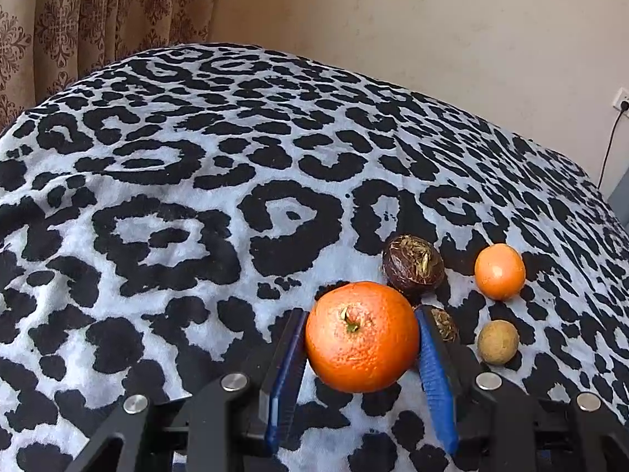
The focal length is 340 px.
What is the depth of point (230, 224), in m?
0.200
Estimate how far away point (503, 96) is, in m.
1.020
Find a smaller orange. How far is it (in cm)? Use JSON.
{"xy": [501, 275], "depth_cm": 21.7}
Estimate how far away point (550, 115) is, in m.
1.030
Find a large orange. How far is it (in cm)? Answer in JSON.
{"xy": [363, 337], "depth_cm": 9.8}
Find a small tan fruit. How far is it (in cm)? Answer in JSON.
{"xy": [498, 337], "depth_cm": 18.1}
